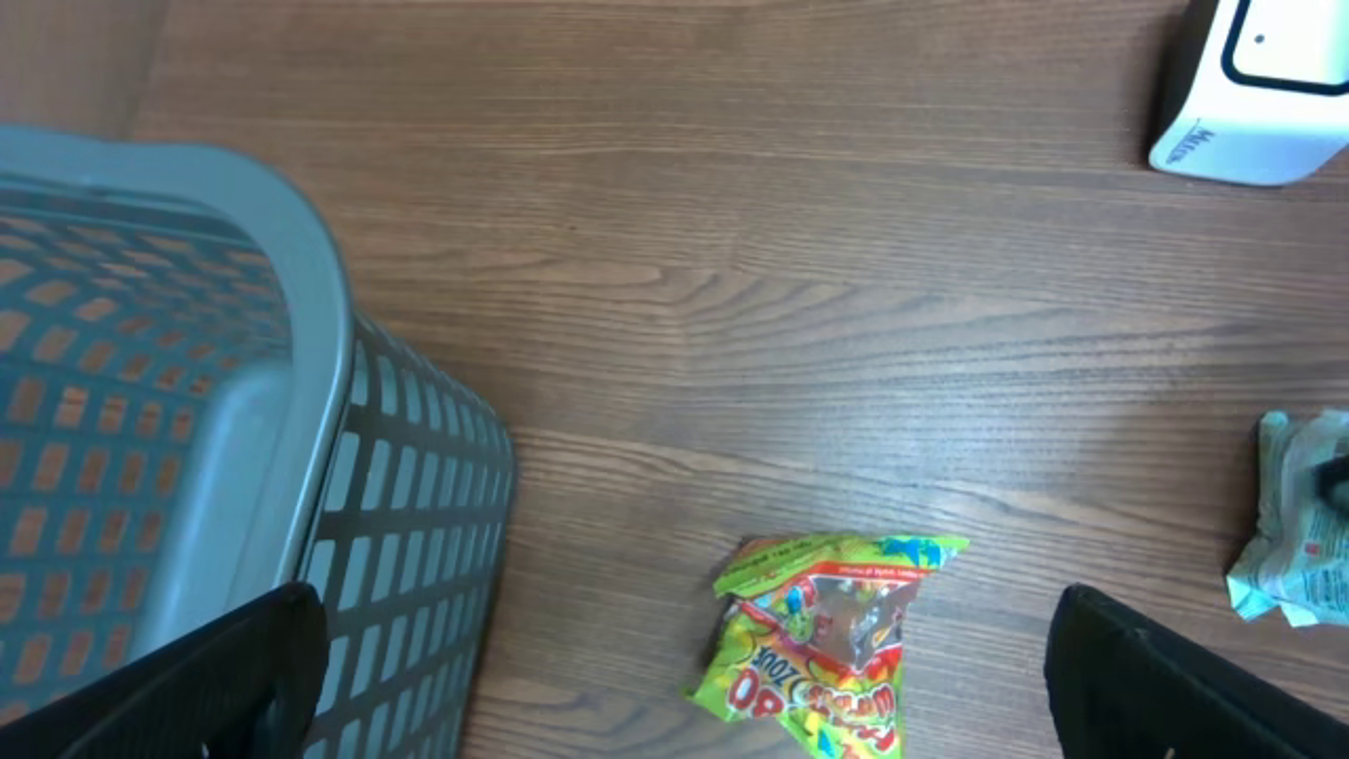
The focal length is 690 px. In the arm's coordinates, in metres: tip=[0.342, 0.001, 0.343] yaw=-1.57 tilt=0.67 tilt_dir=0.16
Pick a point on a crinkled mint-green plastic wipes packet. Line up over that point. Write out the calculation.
Crinkled mint-green plastic wipes packet: pixel (1291, 570)
Spot straight below the gripper: (743, 548)
Gap right in the image ≈ 0.279 m
Gap up in the image ≈ -0.005 m
Image right, in the arm's axes = (cos(yaw), sin(yaw)) = (cos(-1.57), sin(-1.57)) = (0.001, -1.000)
Image up, in the arm's axes = (-sin(yaw), cos(yaw)) = (1.000, 0.001)
Move = gap right · image right + gap up · image up = 0.279 · (0.001, -1.000) + (-0.005) · (1.000, 0.001) = (-0.005, -0.279) m
Goal = tip + move = (0.342, 0.001) + (-0.005, -0.279) = (0.337, -0.278) m
Distance to move = √((-0.005)² + (-0.279)²) = 0.279 m
Lined up to begin with (within 0.02 m)? 0.279 ≥ 0.02, so no
